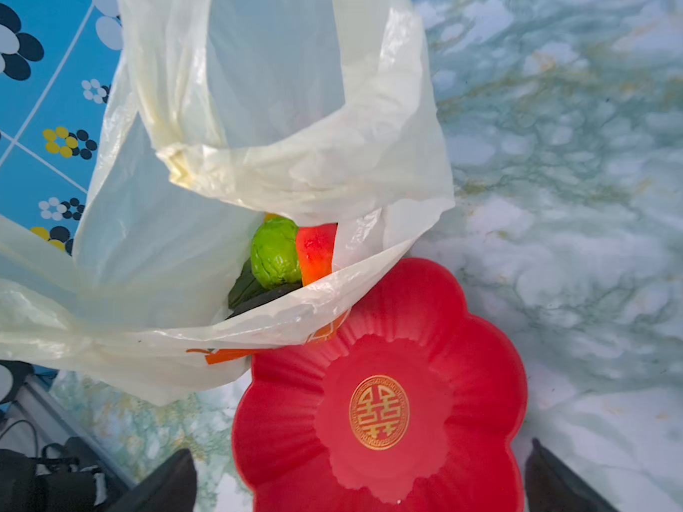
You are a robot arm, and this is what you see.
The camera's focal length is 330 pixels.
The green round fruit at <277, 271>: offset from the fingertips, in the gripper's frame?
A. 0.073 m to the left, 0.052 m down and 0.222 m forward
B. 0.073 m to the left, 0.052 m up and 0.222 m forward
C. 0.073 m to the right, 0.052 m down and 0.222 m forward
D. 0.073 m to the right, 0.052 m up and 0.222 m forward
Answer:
A
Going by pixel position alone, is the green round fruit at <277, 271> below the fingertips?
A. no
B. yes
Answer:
A
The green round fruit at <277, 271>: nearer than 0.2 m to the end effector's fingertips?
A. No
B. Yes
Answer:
A
